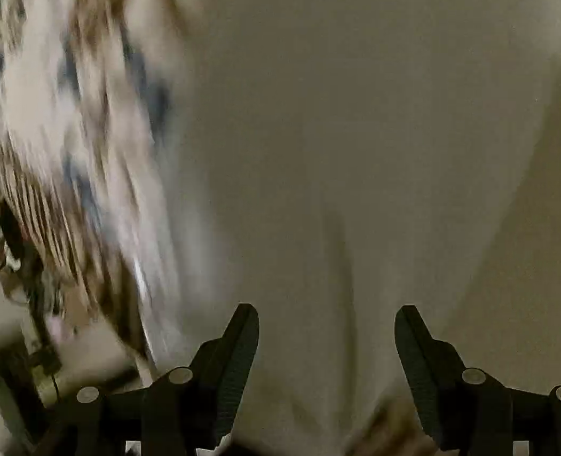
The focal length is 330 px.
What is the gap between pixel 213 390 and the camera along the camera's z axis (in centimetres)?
7.0

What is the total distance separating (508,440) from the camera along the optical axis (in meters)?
0.04

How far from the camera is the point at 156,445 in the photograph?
5.1cm

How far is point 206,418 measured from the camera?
0.07 metres

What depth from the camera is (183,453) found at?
0.05m

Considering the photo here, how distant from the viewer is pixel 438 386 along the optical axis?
6.2cm

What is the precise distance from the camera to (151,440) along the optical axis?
5.2cm

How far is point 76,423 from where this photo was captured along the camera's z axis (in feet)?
0.18

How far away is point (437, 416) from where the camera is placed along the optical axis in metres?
0.06
